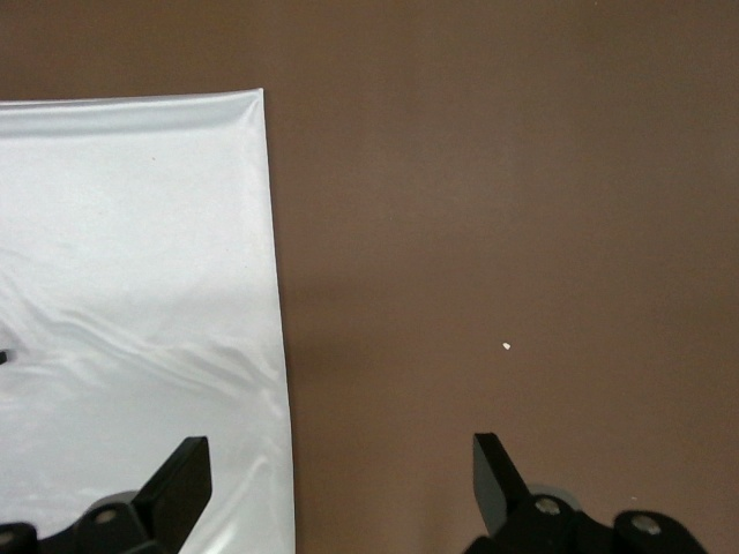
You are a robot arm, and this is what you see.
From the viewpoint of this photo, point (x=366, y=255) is 595 mm away.
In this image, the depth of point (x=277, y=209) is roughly 587 mm.
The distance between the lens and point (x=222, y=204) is 584 mm.
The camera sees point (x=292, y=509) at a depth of 627 mm.
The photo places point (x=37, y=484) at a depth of 619 mm.
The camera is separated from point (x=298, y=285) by 598 mm.
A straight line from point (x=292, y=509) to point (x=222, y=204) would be 434 mm long.
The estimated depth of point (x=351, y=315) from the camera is 603 mm.
